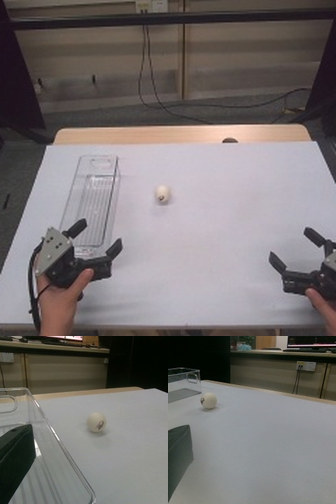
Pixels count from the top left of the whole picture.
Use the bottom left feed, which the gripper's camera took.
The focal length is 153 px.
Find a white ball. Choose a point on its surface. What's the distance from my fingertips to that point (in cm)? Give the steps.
Where the fingertips would meet: at (104, 430), depth ≈ 11.4 cm
White ball: at (96, 421), depth ≈ 29.2 cm
Ahead = object depth − fingertip depth = 29.2 − 11.4 = 17.8 cm
Right of the fingertips ≈ -0.1 cm
Down from the fingertips ≈ -0.4 cm
Straight-line distance = √(ahead² + right² + down²) = √(17.8² + (-0.1)² + (-0.4)²) = 17.8 cm
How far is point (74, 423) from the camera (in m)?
0.33
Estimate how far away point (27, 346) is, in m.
1.24
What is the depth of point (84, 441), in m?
0.28
